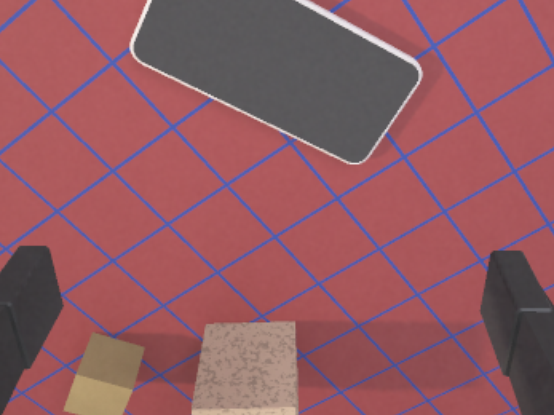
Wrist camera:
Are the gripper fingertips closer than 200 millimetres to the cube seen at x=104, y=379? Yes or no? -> No
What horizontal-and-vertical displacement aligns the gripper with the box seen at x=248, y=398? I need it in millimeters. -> left: 26 / down: 205
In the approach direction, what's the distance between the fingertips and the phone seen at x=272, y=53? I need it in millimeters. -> 197
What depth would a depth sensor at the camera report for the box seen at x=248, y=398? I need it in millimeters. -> 376
